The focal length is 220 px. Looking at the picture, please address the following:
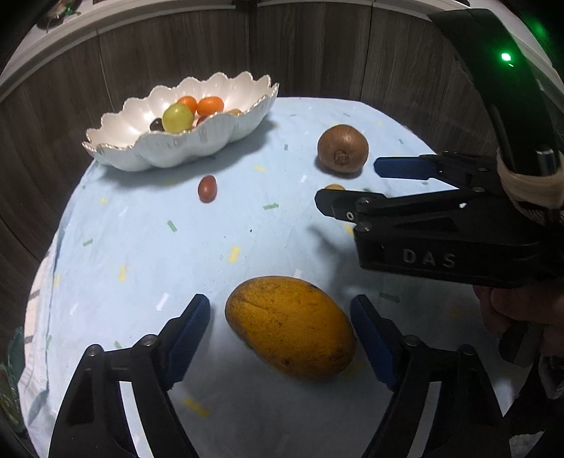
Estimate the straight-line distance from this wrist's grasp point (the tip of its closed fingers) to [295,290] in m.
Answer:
0.025

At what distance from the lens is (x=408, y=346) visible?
0.064m

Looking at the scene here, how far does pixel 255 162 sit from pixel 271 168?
2.1 cm

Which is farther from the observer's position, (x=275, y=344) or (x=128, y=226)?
(x=128, y=226)

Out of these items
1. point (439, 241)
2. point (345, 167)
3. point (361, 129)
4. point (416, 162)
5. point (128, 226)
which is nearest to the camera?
point (439, 241)

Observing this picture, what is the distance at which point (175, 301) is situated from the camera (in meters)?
0.132

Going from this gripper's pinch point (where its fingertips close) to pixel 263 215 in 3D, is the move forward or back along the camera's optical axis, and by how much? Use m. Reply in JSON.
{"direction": "forward", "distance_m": 0.052}

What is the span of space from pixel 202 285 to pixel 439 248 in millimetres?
139

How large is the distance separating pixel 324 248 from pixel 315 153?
14.0 centimetres

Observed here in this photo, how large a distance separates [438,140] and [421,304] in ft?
1.428

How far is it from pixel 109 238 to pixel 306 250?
18.3 centimetres

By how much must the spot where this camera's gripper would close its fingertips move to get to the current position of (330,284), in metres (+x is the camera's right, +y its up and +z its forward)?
(0.035, 0.004, 0.013)

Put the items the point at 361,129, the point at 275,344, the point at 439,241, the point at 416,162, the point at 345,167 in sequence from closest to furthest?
1. the point at 439,241
2. the point at 275,344
3. the point at 416,162
4. the point at 345,167
5. the point at 361,129

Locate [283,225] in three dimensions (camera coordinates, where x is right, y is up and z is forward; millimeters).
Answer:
(4, 11, 176)

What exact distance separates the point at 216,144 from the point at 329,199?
5.38 inches

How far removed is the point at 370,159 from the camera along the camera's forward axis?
24.0 centimetres

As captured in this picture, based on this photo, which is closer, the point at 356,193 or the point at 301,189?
the point at 356,193

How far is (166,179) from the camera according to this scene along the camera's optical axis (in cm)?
21.2

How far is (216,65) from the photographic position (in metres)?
0.452

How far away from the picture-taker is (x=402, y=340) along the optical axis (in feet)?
0.226

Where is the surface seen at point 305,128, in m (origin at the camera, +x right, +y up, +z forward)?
(0.039, 0.165, 0.289)

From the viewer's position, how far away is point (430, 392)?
0.292ft

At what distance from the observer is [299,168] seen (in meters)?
0.224

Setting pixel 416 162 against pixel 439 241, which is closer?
pixel 439 241

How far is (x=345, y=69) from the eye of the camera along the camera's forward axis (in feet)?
1.253

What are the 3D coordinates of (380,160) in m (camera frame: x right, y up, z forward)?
(0.089, 0.070, 0.167)

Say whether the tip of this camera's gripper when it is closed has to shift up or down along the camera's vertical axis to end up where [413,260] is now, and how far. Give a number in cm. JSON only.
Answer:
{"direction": "up", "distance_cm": 2.7}
